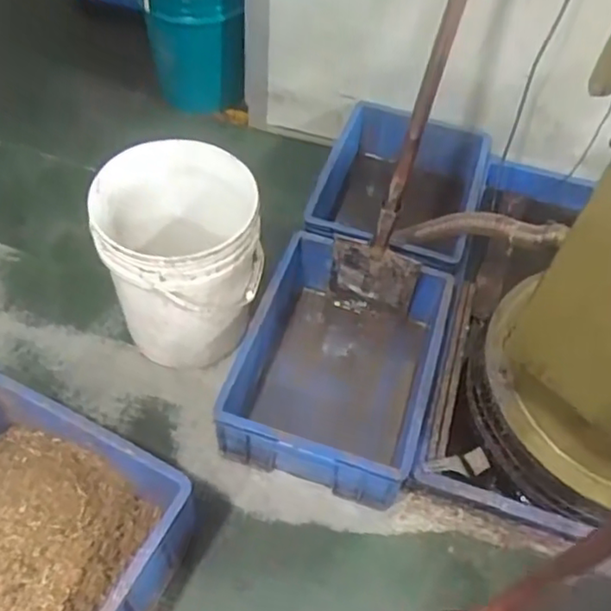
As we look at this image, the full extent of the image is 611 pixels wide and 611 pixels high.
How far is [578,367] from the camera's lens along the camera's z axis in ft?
2.71

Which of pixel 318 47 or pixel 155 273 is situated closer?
pixel 155 273

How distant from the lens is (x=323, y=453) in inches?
43.43

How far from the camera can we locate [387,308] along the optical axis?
4.720 feet

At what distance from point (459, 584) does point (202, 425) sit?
1.824 ft

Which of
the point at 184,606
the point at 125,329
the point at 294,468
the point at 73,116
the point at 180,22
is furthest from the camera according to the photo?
the point at 73,116

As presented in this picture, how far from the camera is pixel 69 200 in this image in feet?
5.48

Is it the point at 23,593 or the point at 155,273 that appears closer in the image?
the point at 23,593

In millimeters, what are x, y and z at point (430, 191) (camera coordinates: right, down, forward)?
(345, -316, 1776)

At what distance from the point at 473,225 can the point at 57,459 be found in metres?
0.90

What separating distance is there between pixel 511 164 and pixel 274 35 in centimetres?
67.6

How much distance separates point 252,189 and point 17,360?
611 millimetres

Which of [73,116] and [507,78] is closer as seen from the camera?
[507,78]

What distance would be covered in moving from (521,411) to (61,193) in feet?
4.10

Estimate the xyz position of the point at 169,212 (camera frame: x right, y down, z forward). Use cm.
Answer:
(-27.6, -18.9, 130.5)

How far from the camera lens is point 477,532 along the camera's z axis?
119.9 centimetres

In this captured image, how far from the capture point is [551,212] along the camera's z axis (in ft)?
5.53

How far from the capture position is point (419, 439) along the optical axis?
3.907ft

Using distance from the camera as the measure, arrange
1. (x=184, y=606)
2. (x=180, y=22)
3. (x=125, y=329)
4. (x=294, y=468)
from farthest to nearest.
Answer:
(x=180, y=22) → (x=125, y=329) → (x=294, y=468) → (x=184, y=606)

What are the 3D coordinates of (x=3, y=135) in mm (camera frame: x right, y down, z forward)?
(-785, -443, 1670)

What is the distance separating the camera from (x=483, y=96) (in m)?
1.56

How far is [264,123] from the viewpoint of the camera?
1.77 meters

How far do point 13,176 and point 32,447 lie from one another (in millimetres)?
850
